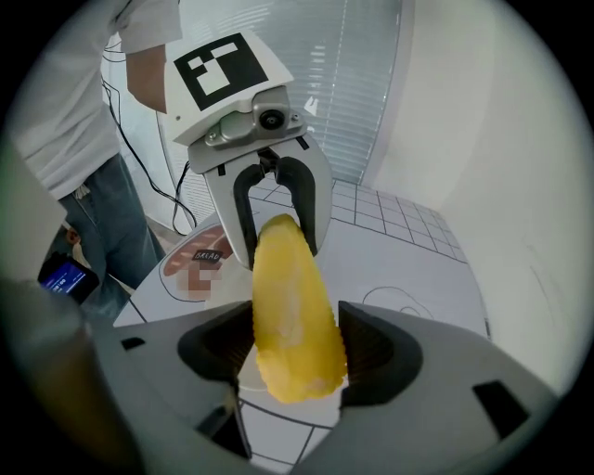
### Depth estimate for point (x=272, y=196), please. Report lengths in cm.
31.8 cm

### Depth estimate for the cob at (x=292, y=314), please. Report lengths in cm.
7.1 cm

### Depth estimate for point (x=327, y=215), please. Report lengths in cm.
12.8 cm

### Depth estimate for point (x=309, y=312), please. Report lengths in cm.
7.3 cm

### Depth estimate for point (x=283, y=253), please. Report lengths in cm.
10.7 cm

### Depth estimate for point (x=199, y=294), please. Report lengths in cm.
15.0 cm

